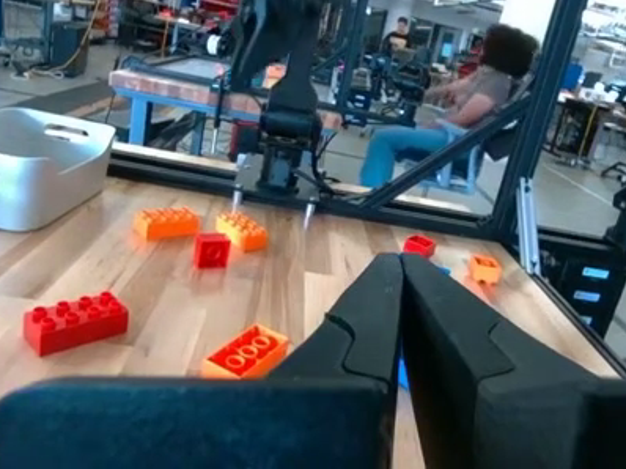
(1) from the fingertips, is the red block located at 85,320 under 70 centimeters away
(yes/no)
Solution: yes
